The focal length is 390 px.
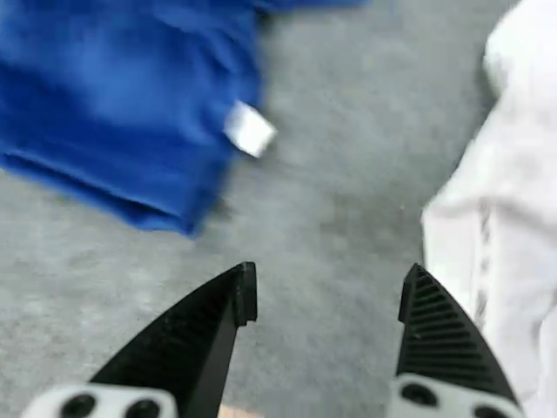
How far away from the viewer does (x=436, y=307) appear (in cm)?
10.4

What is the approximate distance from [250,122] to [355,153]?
0.155 ft

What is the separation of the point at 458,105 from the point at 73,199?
0.533 ft

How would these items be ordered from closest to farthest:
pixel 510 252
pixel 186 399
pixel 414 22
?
1. pixel 186 399
2. pixel 414 22
3. pixel 510 252

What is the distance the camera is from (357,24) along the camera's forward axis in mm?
151

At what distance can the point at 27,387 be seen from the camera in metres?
0.192

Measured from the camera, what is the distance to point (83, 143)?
0.155 m

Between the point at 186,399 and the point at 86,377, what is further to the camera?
the point at 86,377

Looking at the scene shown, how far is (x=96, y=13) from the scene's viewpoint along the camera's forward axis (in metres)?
0.142

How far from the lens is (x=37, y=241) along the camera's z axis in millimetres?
173

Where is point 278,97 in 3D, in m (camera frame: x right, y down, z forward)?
(0.004, -0.042, 0.157)

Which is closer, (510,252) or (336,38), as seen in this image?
(336,38)

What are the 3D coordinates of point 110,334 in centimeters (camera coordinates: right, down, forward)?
(-7.4, 6.0, 18.4)

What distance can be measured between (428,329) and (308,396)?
0.118 meters

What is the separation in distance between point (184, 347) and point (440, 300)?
68 mm

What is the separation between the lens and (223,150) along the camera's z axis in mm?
156

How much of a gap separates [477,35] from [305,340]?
0.146 meters

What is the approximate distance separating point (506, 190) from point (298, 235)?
89 millimetres

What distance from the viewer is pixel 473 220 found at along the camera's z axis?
0.169 m

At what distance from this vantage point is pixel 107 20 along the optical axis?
143mm

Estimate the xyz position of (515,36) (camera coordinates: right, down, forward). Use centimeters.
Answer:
(9.5, -6.5, 15.2)

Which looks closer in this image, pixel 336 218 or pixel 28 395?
pixel 336 218

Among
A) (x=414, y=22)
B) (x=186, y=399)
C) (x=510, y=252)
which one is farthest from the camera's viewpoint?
(x=510, y=252)
